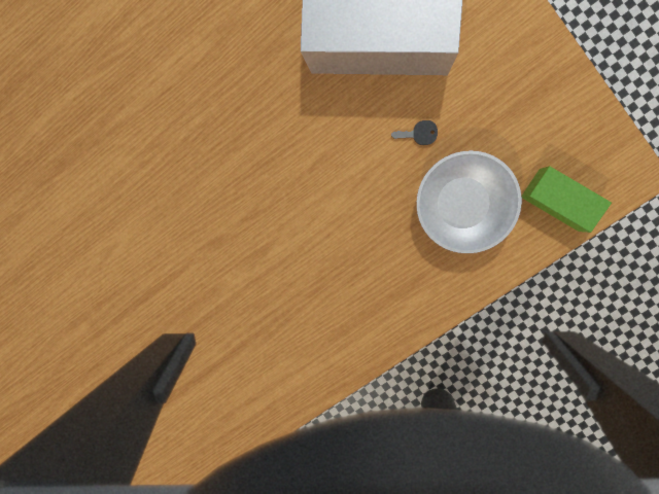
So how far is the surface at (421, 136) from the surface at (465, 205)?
7.8 cm
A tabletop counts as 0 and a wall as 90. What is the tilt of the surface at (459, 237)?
32°
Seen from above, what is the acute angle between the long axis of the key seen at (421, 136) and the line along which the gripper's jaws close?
2°
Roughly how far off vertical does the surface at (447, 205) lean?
90°
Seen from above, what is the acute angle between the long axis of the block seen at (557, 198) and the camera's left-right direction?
31°
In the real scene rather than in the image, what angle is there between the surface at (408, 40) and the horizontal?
0°
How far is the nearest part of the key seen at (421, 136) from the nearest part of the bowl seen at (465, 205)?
2.4 cm
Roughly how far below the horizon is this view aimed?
81°
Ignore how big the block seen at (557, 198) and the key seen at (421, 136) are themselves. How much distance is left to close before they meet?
9.7 cm
